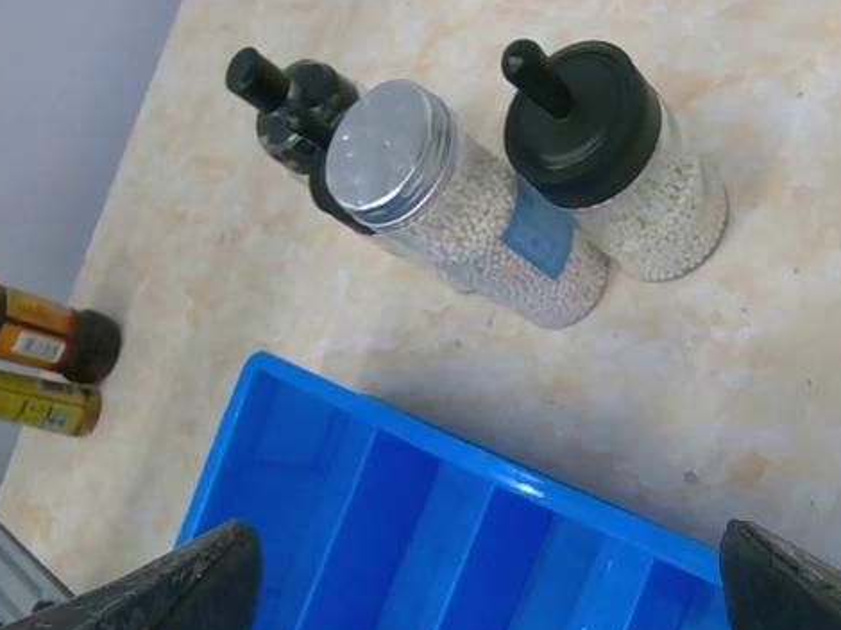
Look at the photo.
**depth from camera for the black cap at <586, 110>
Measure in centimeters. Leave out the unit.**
30.2

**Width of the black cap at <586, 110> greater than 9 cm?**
nope

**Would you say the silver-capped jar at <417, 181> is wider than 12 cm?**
nope

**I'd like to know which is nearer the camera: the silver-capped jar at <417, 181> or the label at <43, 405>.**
silver-capped jar

